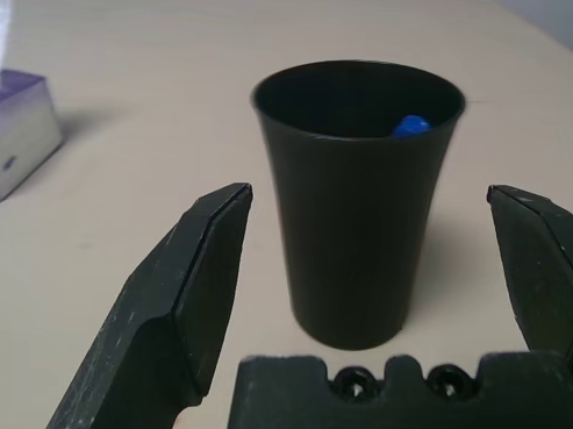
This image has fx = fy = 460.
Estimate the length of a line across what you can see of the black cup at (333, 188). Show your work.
Physical size ≈ 12.9 cm
Endpoints: (297, 322), (369, 62)
Apparent size = √((369 − 297)² + (322 − 62)²) = 270 px
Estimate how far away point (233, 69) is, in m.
0.56
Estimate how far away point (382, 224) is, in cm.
17.3
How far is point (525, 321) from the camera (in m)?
0.10
